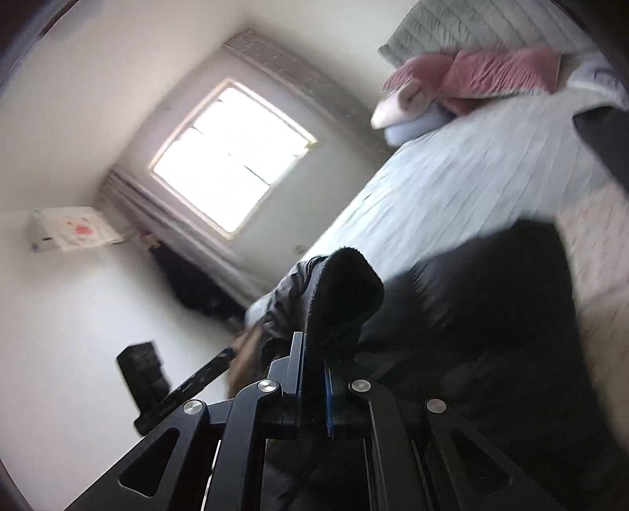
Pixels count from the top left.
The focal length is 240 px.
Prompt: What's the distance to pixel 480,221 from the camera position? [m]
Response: Depth: 0.420 meters.

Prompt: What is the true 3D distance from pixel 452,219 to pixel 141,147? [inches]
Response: Roughly 112.1 inches.

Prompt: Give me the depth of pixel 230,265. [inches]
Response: Maybe 79.3 inches.

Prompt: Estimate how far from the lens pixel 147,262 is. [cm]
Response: It's roughly 191.9 centimeters from the lens.

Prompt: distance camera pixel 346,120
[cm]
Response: I'd say 202.4 centimeters.

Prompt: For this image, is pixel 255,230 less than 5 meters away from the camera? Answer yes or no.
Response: yes

